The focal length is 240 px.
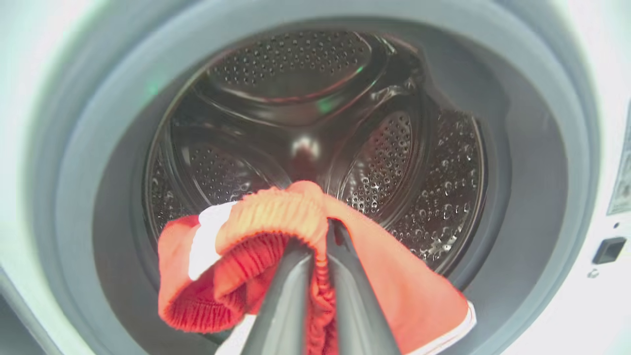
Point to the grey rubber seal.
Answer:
[532, 162]

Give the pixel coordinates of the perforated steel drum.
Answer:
(296, 83)

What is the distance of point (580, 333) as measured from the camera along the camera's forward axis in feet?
0.549
